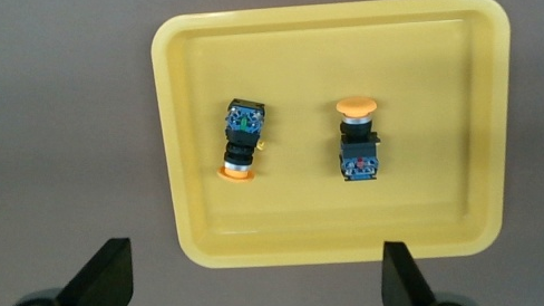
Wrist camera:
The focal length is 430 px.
please estimate depth for the yellow tray located at x=425, y=55
In mm, please. Tell me briefly.
=> Close to 426 mm.
Estimate the sideways and vertical offset of the yellow tray located at x=425, y=55 from the gripper's line of sight. In mm, please. Answer in a sentence.
=> Adjust 147 mm to the right and 69 mm up.
